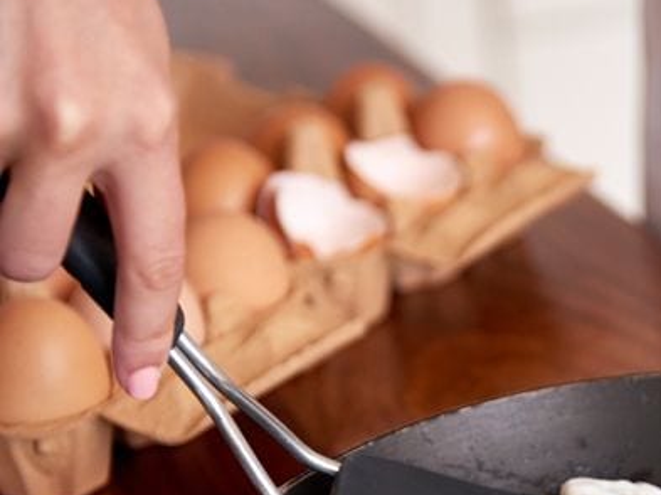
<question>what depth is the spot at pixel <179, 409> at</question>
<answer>roughly 0.843m</answer>
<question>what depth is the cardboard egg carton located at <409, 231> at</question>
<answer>roughly 0.958m</answer>
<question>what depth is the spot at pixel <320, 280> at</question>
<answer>roughly 0.924m</answer>
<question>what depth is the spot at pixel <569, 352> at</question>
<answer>roughly 0.913m</answer>
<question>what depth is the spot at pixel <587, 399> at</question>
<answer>roughly 0.773m</answer>
